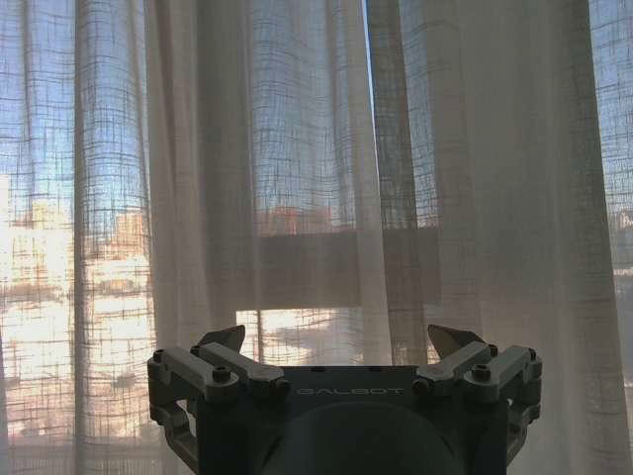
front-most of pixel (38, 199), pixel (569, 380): pixel (569, 380)
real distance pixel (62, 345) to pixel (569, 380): 79.7 centimetres
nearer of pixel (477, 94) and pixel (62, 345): pixel (477, 94)
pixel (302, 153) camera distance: 61.7 centimetres
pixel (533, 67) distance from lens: 52.1 centimetres
